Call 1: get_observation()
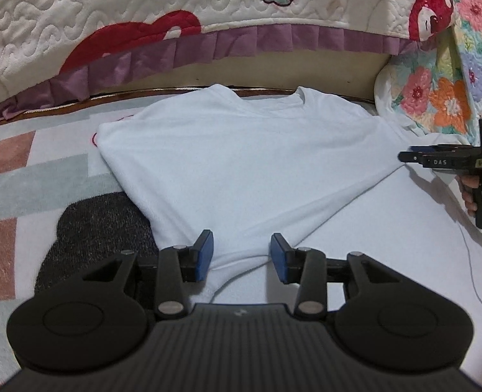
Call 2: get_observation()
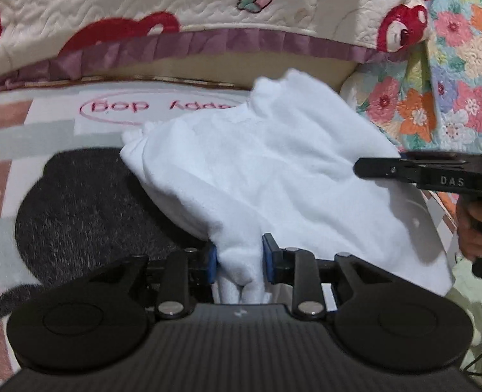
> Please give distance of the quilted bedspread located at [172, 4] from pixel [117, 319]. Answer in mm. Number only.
386
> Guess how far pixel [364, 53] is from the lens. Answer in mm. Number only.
452
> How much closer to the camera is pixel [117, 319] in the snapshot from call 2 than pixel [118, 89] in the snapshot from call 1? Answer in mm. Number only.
218
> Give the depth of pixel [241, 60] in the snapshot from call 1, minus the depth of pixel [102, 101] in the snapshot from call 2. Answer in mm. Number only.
58
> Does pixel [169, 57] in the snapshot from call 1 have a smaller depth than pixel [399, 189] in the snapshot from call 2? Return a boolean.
False
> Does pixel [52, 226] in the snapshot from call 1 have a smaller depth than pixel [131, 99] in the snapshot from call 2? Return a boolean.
True
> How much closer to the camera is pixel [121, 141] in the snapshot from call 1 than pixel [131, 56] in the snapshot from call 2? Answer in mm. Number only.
101
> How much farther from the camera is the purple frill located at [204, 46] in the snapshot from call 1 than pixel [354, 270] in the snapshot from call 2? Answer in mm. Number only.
192
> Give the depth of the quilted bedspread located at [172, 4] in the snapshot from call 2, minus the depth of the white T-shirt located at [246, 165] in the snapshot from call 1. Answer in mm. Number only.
40
